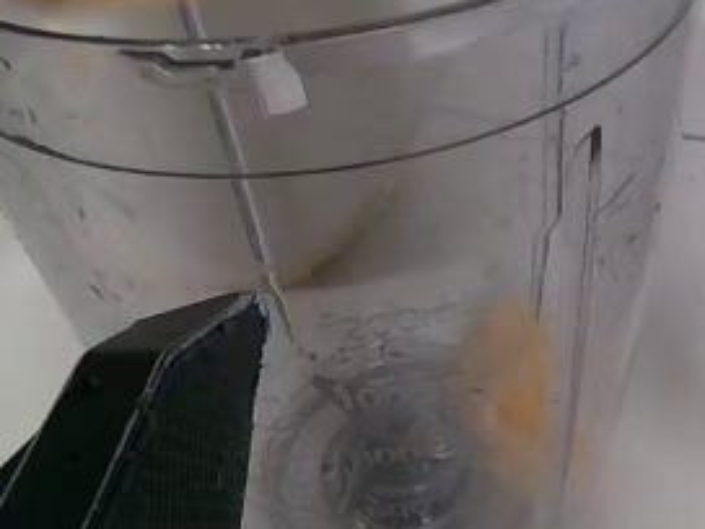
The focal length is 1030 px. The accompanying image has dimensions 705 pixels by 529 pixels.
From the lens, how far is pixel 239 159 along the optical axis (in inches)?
4.87

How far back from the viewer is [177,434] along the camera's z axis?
7.6 cm

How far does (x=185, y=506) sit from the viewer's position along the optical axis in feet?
0.254

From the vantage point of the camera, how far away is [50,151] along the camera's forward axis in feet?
0.438

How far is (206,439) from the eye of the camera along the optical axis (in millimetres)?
84

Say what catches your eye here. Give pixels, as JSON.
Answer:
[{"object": "blender jar", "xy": [426, 260]}]

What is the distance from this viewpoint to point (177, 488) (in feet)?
0.248
